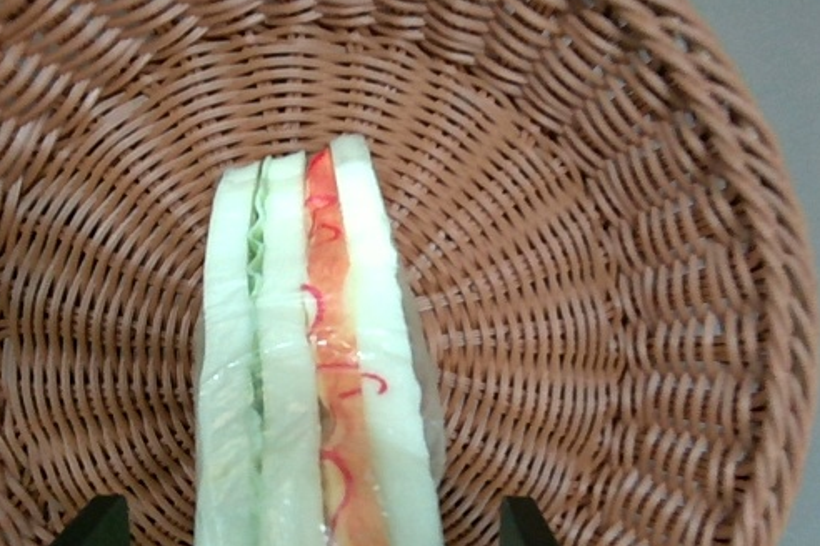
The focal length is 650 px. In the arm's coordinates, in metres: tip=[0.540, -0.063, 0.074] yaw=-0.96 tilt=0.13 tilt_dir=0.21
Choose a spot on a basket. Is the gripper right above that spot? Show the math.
Basket: at (39, 119)
Going straight down, the gripper lands at: (319, 508)
Error right in the image ≈ -0.090 m
Error up in the image ≈ 0.111 m
Image right, in the arm's axes = (cos(yaw), sin(yaw)) = (cos(-0.96), sin(-0.96)) = (0.574, -0.819)
Image up, in the arm's axes = (-sin(yaw), cos(yaw)) = (0.819, 0.574)
Move = error right × image right + error up × image up = -0.090 × (0.574, -0.819) + 0.111 × (0.819, 0.574) = (0.039, 0.137) m
Goal = tip + move = (0.540, -0.063) + (0.039, 0.137) = (0.579, 0.074) m
Distance to move = √(0.039² + 0.137²) = 0.142 m
Lined up (within 0.02 m)? 0.142 ≥ 0.02, so no
